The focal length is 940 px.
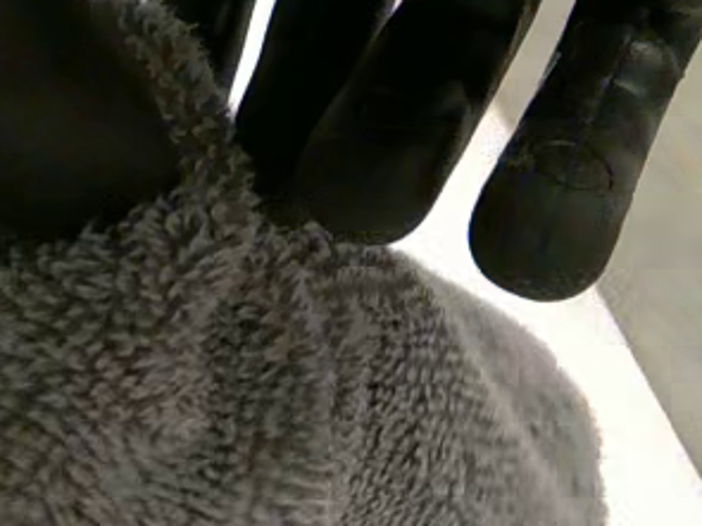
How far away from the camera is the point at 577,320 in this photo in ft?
2.260

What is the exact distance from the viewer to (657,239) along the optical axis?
0.777m

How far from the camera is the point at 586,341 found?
671 millimetres

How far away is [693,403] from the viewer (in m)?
0.726
